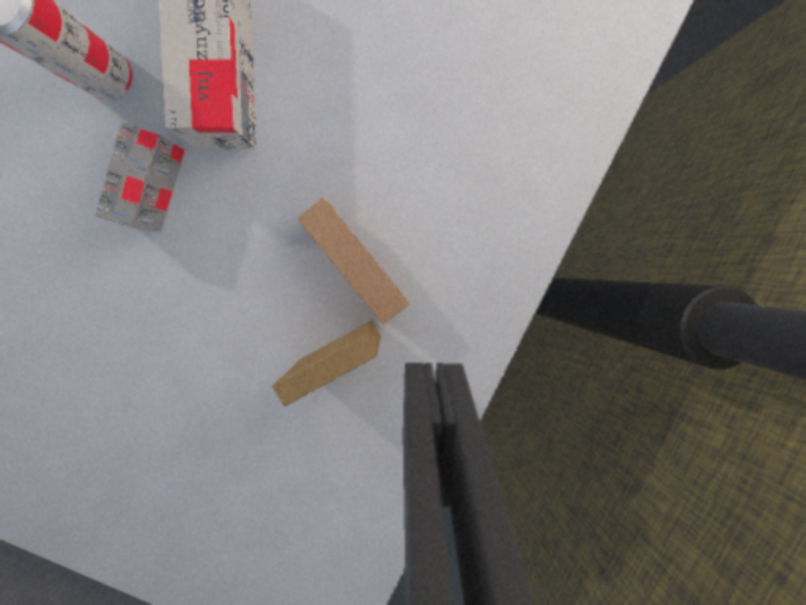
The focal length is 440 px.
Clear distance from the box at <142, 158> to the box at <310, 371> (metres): 0.20
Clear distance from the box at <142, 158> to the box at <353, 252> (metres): 0.14
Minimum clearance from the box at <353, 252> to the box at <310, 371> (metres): 0.01
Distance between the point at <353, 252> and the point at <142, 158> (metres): 0.21
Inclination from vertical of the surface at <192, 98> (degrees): 90
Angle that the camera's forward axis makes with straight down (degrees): 4
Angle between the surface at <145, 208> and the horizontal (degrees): 89
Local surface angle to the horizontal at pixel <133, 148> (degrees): 0
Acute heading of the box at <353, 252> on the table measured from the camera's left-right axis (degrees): 51
